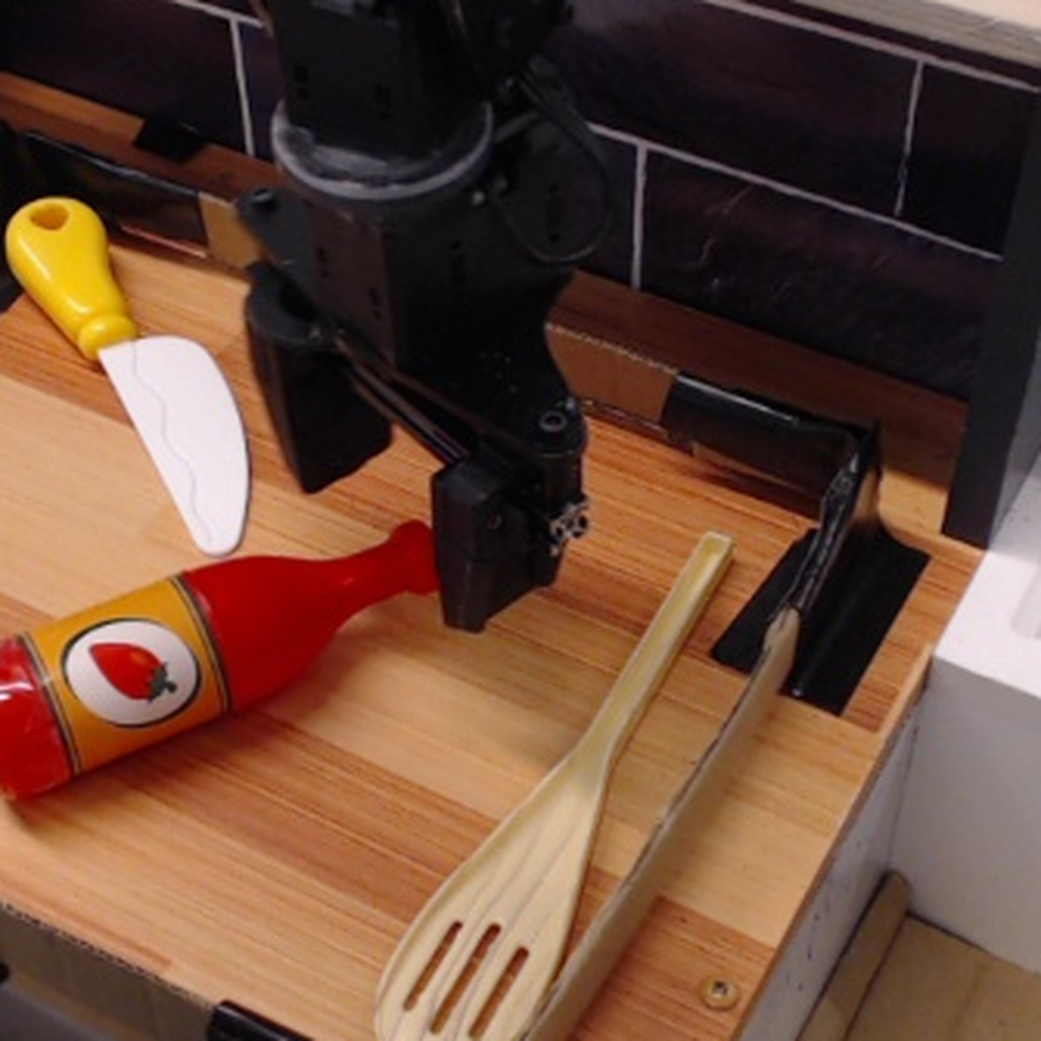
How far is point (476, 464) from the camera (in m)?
0.366
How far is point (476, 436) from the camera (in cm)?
37.6
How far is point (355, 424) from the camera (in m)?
0.430
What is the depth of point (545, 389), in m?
0.359
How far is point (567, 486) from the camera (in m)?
0.362
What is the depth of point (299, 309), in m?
0.401
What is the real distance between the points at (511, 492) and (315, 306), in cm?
5.5
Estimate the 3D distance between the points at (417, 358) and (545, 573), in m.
0.066
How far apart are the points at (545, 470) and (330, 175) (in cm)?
6.9
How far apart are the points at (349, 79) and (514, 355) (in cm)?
6.8
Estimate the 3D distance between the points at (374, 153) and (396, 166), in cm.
0.4
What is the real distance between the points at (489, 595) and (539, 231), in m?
0.075
